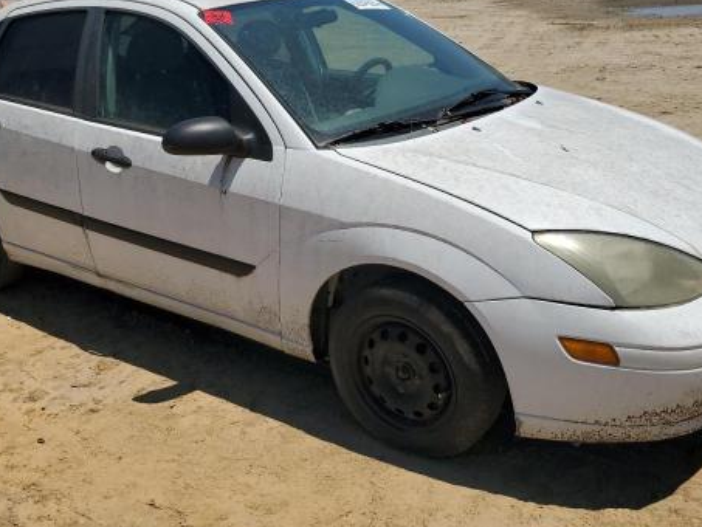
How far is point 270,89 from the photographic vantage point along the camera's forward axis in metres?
3.23

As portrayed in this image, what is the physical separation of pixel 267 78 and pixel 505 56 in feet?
30.7

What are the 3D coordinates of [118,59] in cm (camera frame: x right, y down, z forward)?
(-107, -94, 375)

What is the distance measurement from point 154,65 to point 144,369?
1407 mm

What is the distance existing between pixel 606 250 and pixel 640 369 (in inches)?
15.1

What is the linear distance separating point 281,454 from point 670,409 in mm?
1428

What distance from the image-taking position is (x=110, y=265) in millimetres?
3871

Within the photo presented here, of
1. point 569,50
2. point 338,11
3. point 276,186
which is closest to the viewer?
point 276,186

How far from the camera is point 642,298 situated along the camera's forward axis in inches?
102

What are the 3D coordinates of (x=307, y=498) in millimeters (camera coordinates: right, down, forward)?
(-155, 834, 2985)

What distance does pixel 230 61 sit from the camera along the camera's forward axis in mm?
3298

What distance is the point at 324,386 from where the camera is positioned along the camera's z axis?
369 cm

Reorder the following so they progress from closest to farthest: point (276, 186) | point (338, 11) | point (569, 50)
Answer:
1. point (276, 186)
2. point (338, 11)
3. point (569, 50)

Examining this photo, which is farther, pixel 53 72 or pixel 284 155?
pixel 53 72

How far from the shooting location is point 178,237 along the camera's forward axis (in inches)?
137

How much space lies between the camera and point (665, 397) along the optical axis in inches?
104

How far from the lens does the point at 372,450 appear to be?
10.6ft

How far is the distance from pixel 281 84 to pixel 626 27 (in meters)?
12.1

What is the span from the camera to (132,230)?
3.66 metres

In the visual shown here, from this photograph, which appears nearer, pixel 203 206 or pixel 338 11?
pixel 203 206

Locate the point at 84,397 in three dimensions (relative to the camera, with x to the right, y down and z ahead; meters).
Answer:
(-1.20, 0.60, 3.72)

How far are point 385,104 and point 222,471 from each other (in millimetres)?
1596
